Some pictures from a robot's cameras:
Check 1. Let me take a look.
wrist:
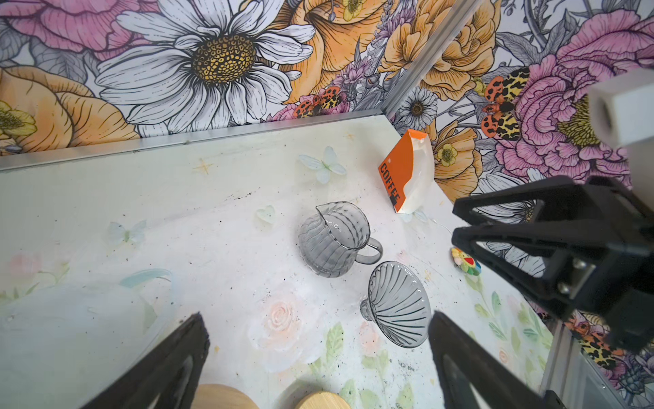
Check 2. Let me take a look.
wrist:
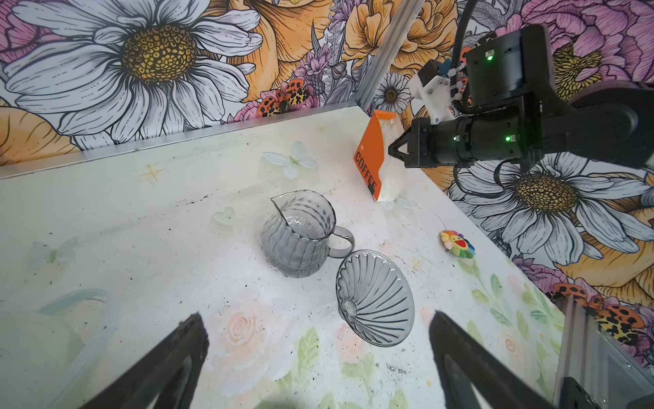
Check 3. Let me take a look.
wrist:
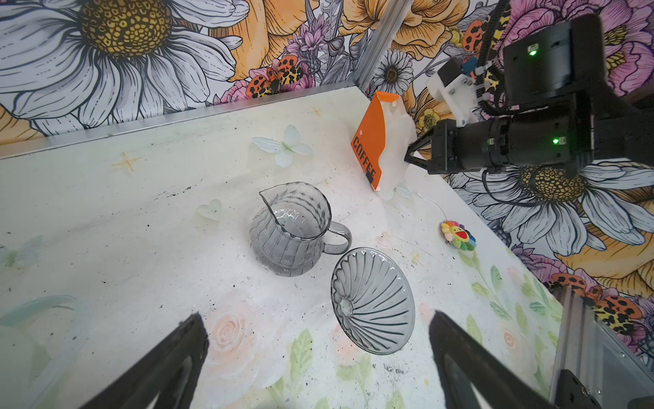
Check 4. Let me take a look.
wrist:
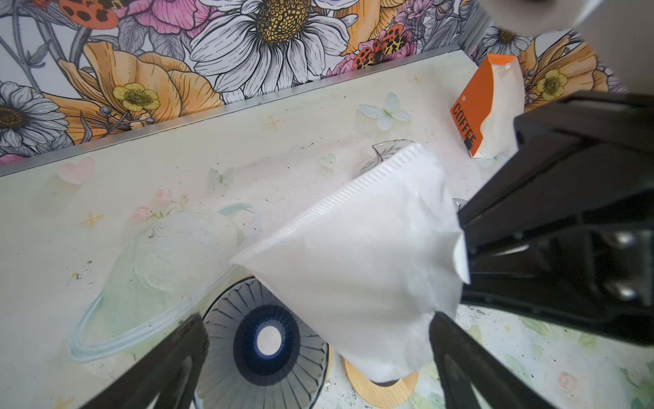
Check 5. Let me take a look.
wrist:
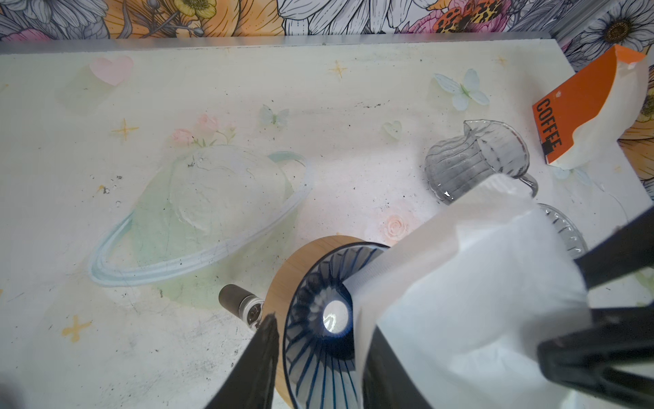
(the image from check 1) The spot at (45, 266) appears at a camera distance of twenty-seven centimetres.
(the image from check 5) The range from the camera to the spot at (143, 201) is twenty-eight centimetres.
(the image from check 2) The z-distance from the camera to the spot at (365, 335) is twenty-six centimetres.
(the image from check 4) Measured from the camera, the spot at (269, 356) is twenty-two centimetres away.
